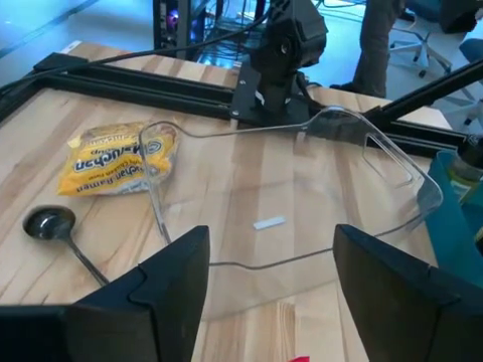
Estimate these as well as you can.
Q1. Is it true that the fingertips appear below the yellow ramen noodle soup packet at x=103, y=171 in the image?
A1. yes

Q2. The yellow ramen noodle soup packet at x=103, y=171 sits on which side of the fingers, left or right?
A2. left

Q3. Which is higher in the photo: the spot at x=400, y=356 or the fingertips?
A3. the fingertips

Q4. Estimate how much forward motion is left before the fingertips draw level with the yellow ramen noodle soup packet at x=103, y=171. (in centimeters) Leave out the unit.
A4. 22.9

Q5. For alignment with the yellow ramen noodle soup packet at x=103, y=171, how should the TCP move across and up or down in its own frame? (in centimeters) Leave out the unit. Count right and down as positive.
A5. [-16.3, 4.9]

